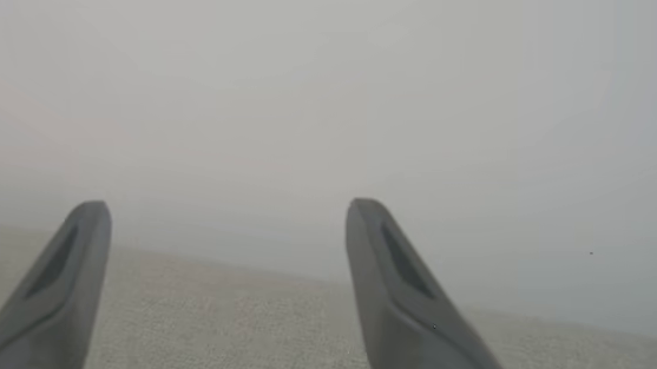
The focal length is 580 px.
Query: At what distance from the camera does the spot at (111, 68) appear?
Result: ~48.9 centimeters
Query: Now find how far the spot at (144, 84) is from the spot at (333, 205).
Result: ~19.5 centimeters
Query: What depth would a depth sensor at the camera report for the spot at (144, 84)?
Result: ~49.3 centimeters
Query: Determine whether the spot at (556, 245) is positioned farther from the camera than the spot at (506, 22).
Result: Yes
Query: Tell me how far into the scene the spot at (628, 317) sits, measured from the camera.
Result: ~53.3 centimeters
